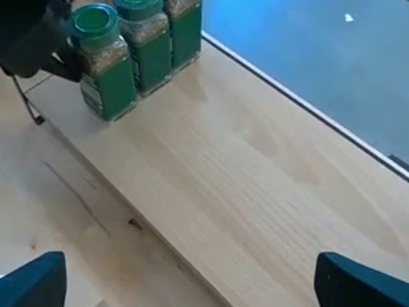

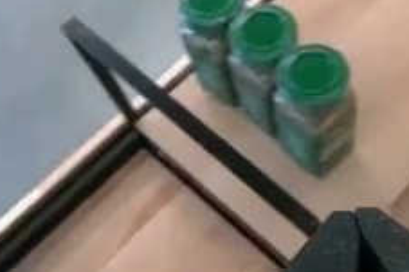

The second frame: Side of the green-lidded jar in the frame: right.
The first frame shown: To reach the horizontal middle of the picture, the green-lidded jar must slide right.
